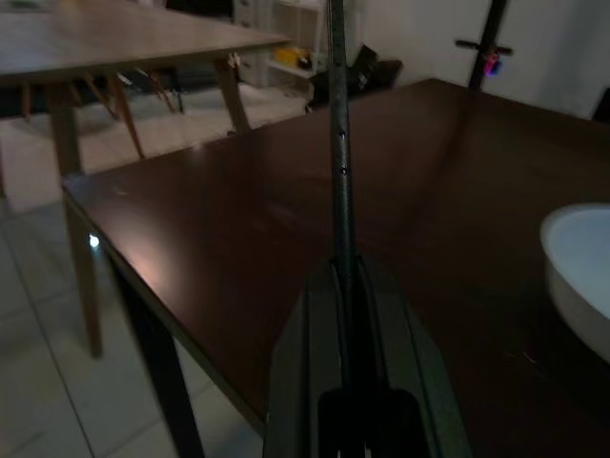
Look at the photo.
Input: Report the point-to-point distance between the spot at pixel 138,190 and the stick at 338,143. Measure in cm.
Output: 29.1 cm
Input: Please determine how far apart the spot at pixel 239,191 and the spot at pixel 153,244 are. Measure in cm.
Output: 9.7 cm
Input: the stick at 338,143 or the spot at pixel 138,190 nearer to camera
Output: the stick at 338,143
Input: Can you tell how far the spot at pixel 186,344 is from the camera, in cm?
Output: 23.9 cm
Input: Tell me if the spot at pixel 239,191 is beyond 90 cm from the camera.
Output: no
